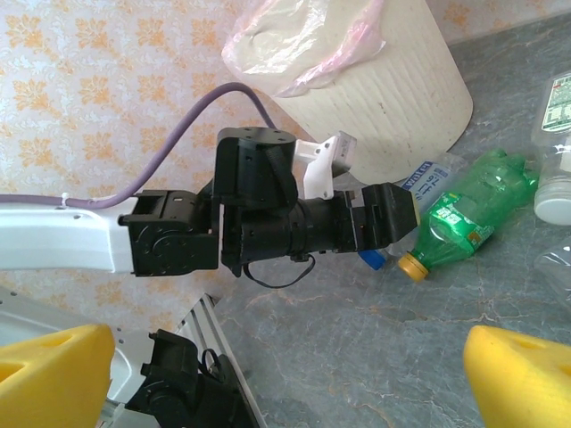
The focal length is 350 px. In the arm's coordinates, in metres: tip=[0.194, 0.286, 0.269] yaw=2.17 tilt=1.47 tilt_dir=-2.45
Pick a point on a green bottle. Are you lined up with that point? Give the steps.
Green bottle: pixel (498, 185)
Where the gripper would land if lowered vertically: below the image
Error right in the image ≈ 0.094 m
Error up in the image ≈ 0.232 m
Image right, in the arm's axes = (cos(yaw), sin(yaw)) = (cos(2.17), sin(2.17)) = (-0.564, 0.826)
Image up, in the arm's axes = (-sin(yaw), cos(yaw)) = (-0.826, -0.564)
Move = error right · image right + error up · image up = 0.094 · (-0.564, 0.826) + 0.232 · (-0.826, -0.564) = (-0.245, -0.053) m
Goal = tip + move = (0.194, 0.286) + (-0.245, -0.053) = (-0.051, 0.233) m
Length of the move = √((-0.245)² + (-0.053)²) = 0.251 m
Lined up (within 0.02 m)? 0.251 ≥ 0.02, so no
